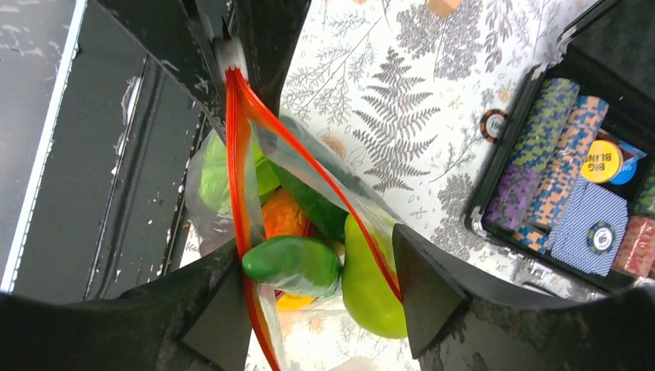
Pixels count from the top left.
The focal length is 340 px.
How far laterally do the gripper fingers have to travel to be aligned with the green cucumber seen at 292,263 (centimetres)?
About 1.3 centimeters left.
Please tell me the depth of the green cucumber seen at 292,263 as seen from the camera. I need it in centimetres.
Roughly 12.4 centimeters from the viewpoint.
